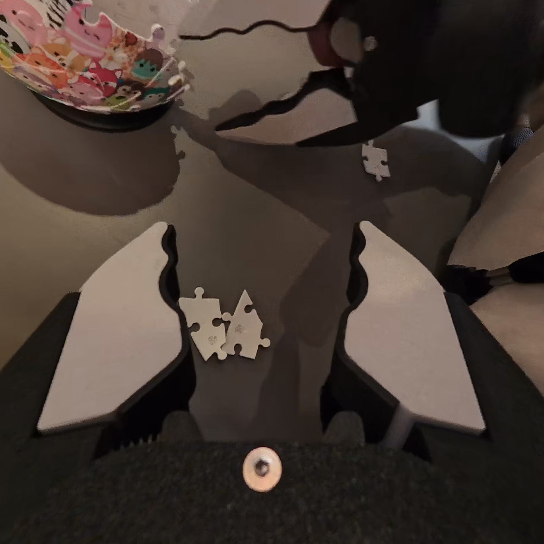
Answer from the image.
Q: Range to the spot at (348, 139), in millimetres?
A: Approximately 189 mm.
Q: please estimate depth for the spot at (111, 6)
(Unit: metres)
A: Approximately 0.174 m.
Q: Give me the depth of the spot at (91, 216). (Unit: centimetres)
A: Approximately 18.5 cm.
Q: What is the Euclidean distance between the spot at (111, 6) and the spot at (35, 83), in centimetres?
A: Approximately 8.5 cm.
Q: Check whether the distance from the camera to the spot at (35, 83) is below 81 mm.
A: No.
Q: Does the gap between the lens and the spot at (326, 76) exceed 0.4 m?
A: No.
